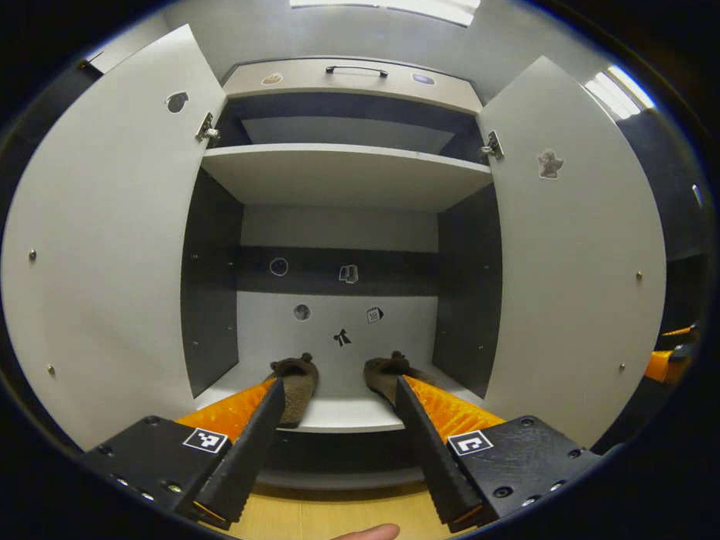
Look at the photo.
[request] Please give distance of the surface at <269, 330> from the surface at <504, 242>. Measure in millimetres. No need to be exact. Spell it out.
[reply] five hundred sixty-two millimetres
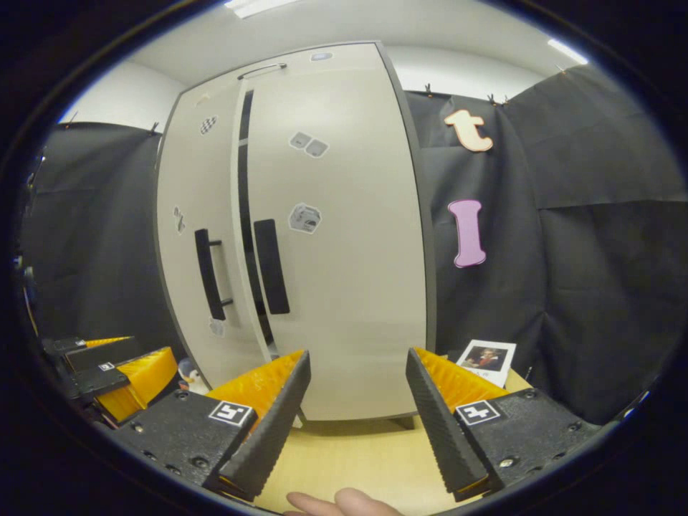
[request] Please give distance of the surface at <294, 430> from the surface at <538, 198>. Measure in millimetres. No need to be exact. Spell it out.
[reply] one thousand four hundred sixty-eight millimetres
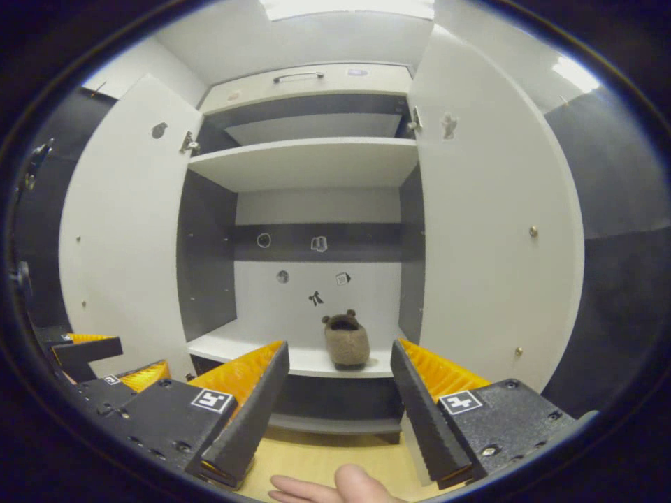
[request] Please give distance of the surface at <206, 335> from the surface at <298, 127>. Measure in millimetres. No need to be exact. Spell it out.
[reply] six hundred sixty millimetres
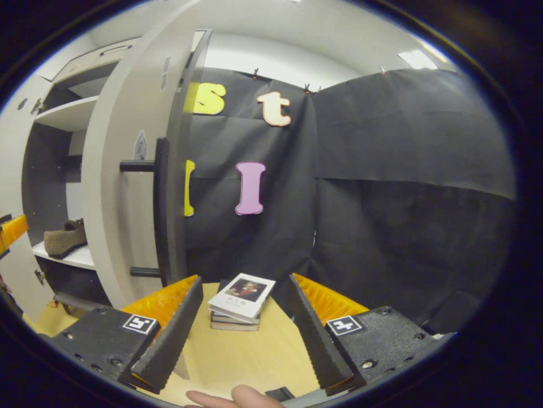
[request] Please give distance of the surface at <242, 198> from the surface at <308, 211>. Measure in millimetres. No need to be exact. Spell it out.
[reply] four hundred fifty-two millimetres
